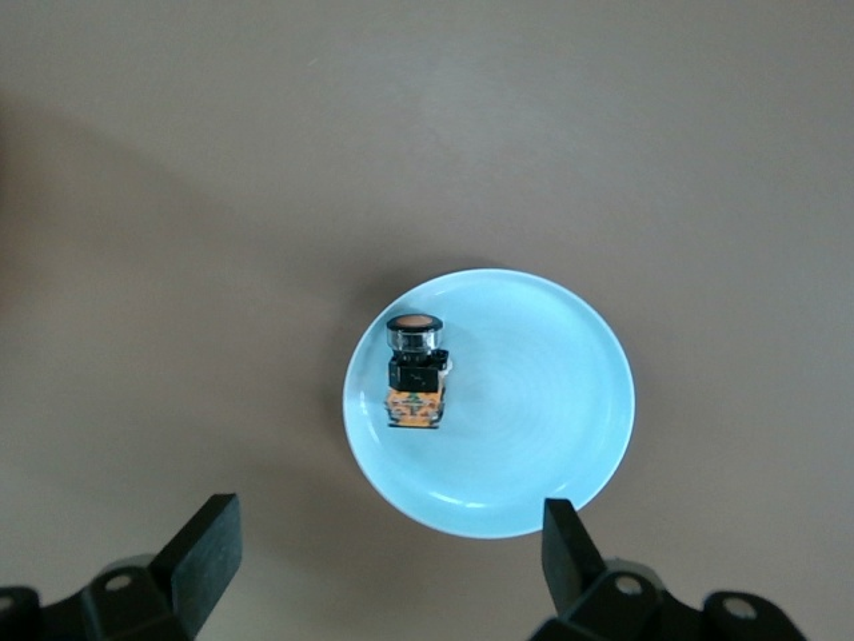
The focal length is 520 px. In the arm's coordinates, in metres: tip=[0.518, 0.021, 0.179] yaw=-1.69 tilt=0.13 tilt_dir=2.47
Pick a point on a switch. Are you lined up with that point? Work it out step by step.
Switch: at (415, 373)
Where the gripper would land: (426, 366)
Gap right in the image ~ -0.007 m
Gap up in the image ~ -0.004 m
Image right, in the arm's axes = (cos(yaw), sin(yaw)) = (cos(-1.69), sin(-1.69)) = (-0.119, -0.993)
Image up, in the arm's axes = (-sin(yaw), cos(yaw)) = (0.993, -0.119)
Move = gap right * image right + gap up * image up = -0.007 * (-0.119, -0.993) + (-0.004) * (0.993, -0.119) = (-0.003, 0.007) m
Target = tip + move = (0.518, 0.021) + (-0.003, 0.007) = (0.515, 0.028) m
Distance to move = sqrt((-0.003)**2 + 0.007**2) = 0.008 m
Lined up (within 0.02 m)? 0.008 < 0.02, so yes
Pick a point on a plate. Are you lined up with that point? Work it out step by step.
Plate: at (534, 428)
Where the gripper would land: (426, 366)
Gap right in the image ~ 0.071 m
Gap up in the image ~ -0.052 m
Image right, in the arm's axes = (cos(yaw), sin(yaw)) = (cos(-1.69), sin(-1.69)) = (-0.119, -0.993)
Image up, in the arm's axes = (-sin(yaw), cos(yaw)) = (0.993, -0.119)
Move = gap right * image right + gap up * image up = 0.071 * (-0.119, -0.993) + (-0.052) * (0.993, -0.119) = (-0.060, -0.064) m
Target = tip + move = (0.518, 0.021) + (-0.060, -0.064) = (0.458, -0.043) m
Distance to move = sqrt((-0.060)**2 + (-0.064)**2) = 0.088 m
Lined up (within 0.02 m)? 0.088 >= 0.02, so no
